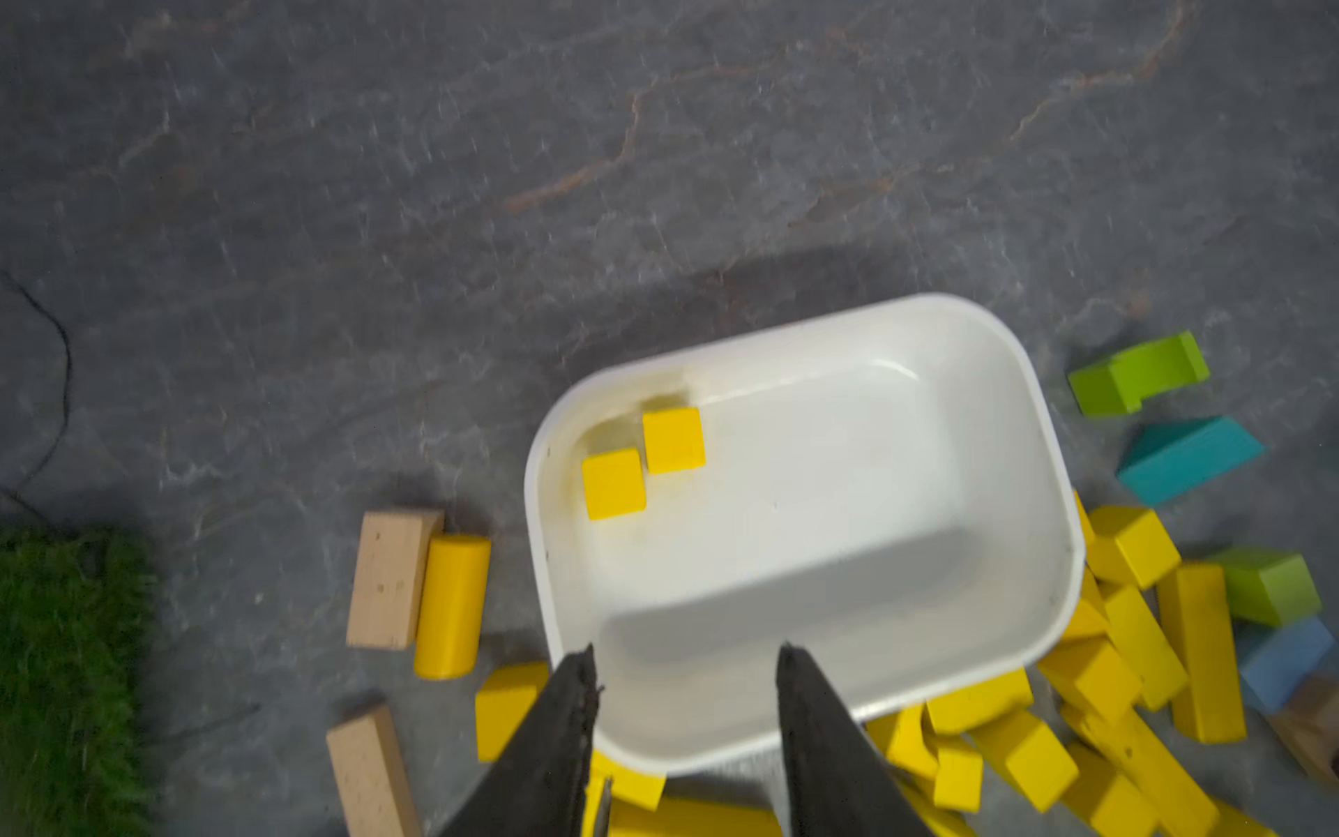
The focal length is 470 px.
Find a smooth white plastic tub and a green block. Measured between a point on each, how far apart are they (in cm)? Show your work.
Smooth white plastic tub: pixel (872, 530), depth ≈ 27.6 cm
Green block: pixel (1155, 367), depth ≈ 28.2 cm
Gap in the image plane ≈ 19.5 cm
Depth gap = 28.2 - 27.6 = 0.6 cm
Straight-line distance = √(gap in the image plane² + depth gap²) = √(19.5² + 0.6²) = 19.5 cm
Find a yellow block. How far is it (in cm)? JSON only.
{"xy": [1192, 591], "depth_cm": 27.1}
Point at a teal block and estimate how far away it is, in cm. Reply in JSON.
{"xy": [1178, 455], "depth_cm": 27.1}
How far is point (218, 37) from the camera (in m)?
0.284
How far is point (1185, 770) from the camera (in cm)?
26.0
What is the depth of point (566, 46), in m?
0.299
